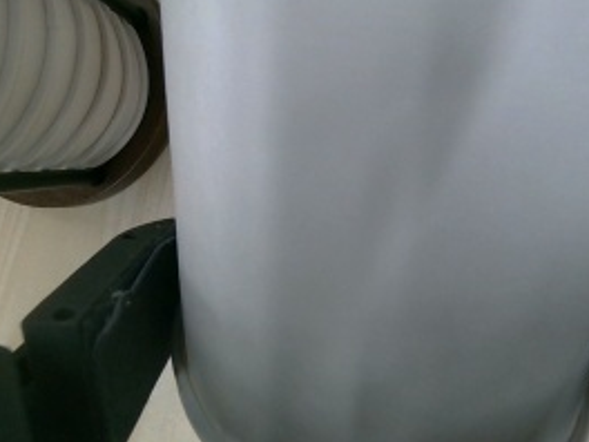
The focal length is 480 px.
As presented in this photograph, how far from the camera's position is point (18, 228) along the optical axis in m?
0.217

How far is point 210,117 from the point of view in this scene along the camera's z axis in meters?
0.051

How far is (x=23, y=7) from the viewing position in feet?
0.423

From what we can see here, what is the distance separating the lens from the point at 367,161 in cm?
4.6

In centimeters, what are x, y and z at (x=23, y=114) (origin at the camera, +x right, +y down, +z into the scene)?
(-7.7, -3.0, 14.1)

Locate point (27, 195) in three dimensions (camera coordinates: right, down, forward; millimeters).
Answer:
(-109, -11, 203)

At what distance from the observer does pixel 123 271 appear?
0.073 m

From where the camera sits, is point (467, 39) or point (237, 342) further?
point (237, 342)

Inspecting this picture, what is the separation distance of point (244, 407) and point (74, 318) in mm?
25

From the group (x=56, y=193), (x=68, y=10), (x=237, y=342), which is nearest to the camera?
(x=237, y=342)

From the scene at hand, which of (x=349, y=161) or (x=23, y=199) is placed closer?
(x=349, y=161)

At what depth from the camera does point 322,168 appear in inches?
1.85

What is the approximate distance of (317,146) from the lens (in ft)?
0.152

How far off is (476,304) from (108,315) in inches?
1.88

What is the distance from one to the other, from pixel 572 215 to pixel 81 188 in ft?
0.621

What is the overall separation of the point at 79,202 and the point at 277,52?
179 mm

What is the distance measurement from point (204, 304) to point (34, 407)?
27mm

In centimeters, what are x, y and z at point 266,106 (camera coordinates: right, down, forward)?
(-0.3, -1.1, 4.7)

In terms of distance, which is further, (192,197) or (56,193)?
(56,193)

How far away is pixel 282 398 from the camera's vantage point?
0.199 feet

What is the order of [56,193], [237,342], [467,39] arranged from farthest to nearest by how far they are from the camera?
1. [56,193]
2. [237,342]
3. [467,39]

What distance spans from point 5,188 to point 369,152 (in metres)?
0.143

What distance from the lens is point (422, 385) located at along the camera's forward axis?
56 mm
